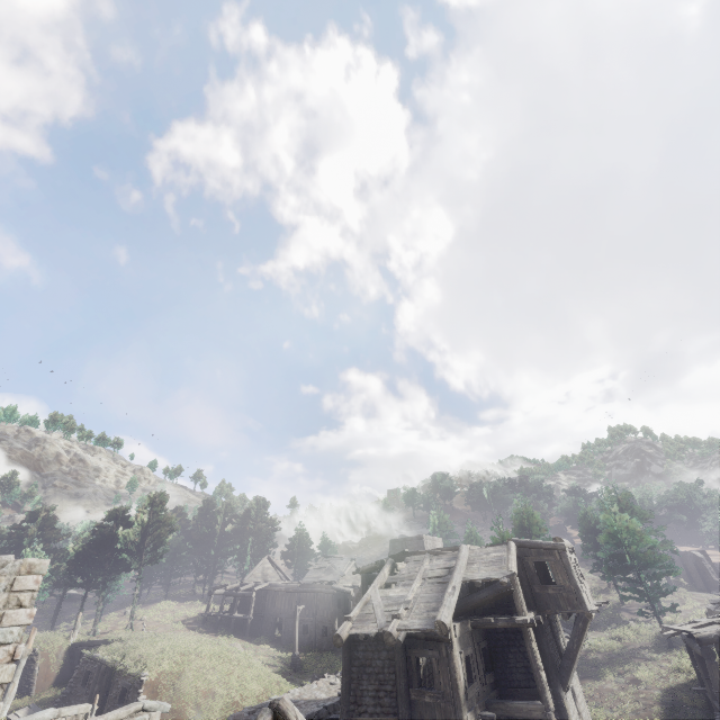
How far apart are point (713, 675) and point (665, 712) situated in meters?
5.54

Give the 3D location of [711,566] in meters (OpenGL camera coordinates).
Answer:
(44.22, -25.97, -45.28)

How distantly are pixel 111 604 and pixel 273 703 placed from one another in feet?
247

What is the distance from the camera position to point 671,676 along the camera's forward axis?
72.4ft

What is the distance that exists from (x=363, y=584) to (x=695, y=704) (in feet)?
60.3

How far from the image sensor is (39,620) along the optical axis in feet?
186

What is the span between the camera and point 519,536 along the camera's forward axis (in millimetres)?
36500

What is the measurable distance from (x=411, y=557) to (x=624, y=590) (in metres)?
20.9

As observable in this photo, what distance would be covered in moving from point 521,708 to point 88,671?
92.7ft

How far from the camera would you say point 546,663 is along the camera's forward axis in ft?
51.9

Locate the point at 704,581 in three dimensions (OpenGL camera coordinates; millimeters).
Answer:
(42802, -27441, -44688)

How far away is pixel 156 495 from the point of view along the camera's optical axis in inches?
1770

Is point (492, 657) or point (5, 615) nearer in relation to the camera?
point (5, 615)

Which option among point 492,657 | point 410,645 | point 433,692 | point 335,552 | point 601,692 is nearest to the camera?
point 433,692

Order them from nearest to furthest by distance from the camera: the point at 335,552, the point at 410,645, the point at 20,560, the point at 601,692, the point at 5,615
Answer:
the point at 5,615 → the point at 20,560 → the point at 410,645 → the point at 601,692 → the point at 335,552

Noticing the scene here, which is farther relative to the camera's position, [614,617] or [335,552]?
[335,552]

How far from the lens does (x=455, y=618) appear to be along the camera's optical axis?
16547 mm

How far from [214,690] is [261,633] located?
838 inches

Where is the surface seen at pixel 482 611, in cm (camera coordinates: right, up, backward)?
(604, -1245, -1783)

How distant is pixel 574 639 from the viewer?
15.8 metres

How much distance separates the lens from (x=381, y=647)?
1527 centimetres

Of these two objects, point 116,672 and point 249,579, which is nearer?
point 116,672

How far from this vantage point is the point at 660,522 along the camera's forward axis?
70.9 m
